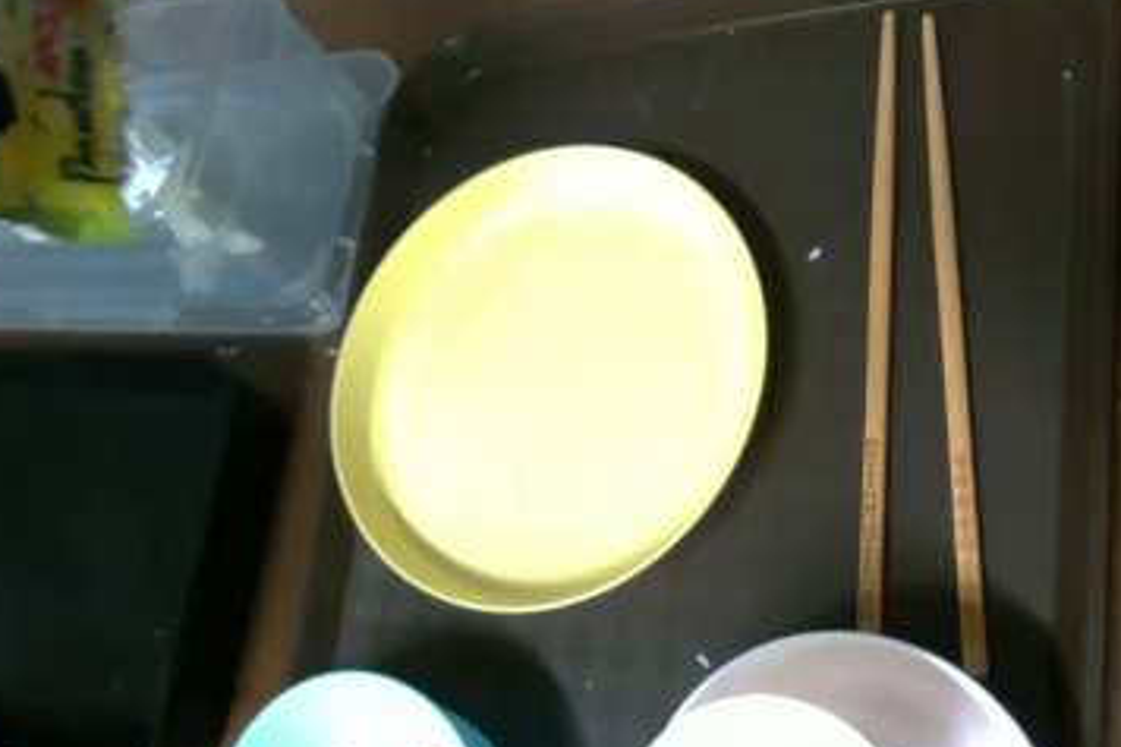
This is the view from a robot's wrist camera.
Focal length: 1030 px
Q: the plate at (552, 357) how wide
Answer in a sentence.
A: The plate at (552, 357) is roughly 18.5 centimetres across.
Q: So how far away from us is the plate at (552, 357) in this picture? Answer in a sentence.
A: The distance from the camera to the plate at (552, 357) is 40.7 centimetres.
